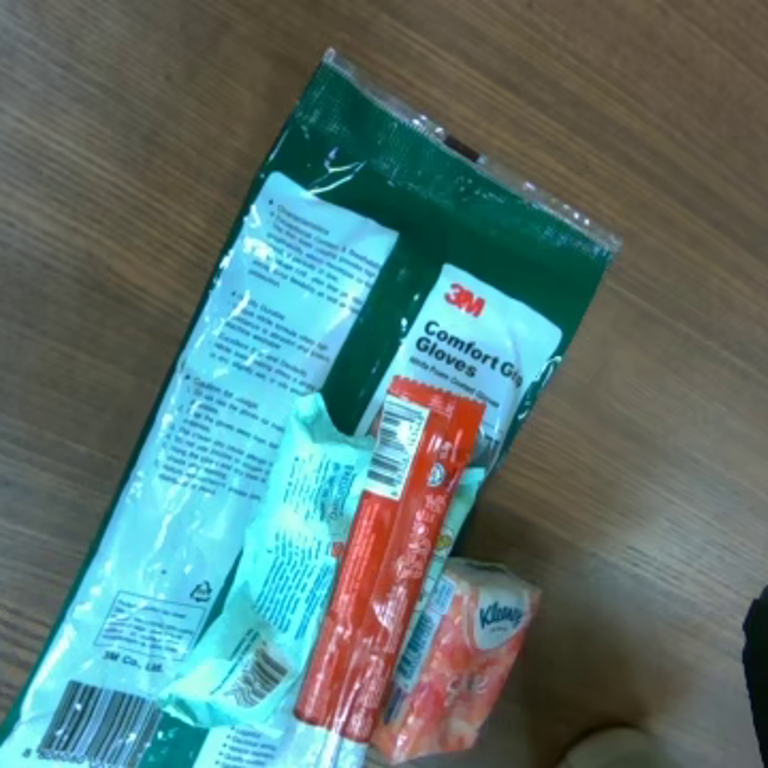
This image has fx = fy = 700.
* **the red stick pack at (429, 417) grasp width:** 1 inch
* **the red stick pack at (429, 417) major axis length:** 5 inches
